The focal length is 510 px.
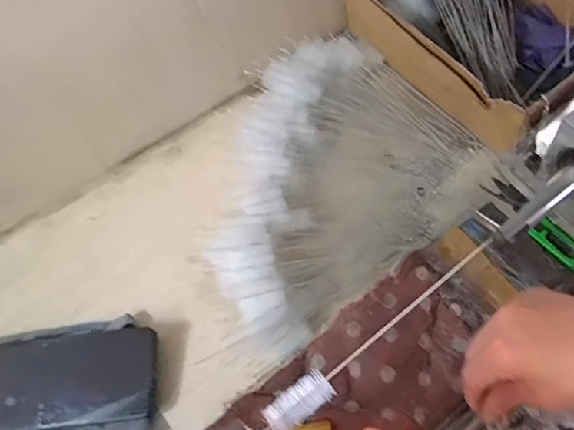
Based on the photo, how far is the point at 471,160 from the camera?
0.534 meters

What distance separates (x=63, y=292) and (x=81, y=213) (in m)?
0.091

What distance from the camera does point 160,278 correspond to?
1.786ft

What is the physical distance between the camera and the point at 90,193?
0.607 metres

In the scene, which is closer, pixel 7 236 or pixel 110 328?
pixel 110 328

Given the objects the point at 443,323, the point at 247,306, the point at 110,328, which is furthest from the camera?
the point at 110,328

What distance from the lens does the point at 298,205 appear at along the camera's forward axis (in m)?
0.516

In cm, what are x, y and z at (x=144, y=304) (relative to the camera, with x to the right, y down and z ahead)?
(-13.5, 8.8, 53.2)

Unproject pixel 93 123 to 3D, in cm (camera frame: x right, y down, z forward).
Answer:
(-19.9, -9.8, 58.1)

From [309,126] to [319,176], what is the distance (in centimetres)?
6.1

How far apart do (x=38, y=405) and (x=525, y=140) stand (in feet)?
1.616

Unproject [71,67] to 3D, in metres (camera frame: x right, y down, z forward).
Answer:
(-0.204, -0.144, 0.534)

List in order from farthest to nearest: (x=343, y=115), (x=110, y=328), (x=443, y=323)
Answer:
(x=343, y=115) > (x=110, y=328) > (x=443, y=323)

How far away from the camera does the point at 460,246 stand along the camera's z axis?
438mm

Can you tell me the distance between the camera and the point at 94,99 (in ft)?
1.859

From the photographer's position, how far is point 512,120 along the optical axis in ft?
1.493

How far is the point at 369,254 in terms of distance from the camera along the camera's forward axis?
493mm

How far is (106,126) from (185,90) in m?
0.092

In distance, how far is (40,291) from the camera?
0.555 meters

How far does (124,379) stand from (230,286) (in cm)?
13.2

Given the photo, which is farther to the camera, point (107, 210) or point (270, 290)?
point (107, 210)

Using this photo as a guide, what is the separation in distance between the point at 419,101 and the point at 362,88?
0.230 ft

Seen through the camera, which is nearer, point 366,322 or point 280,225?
point 366,322
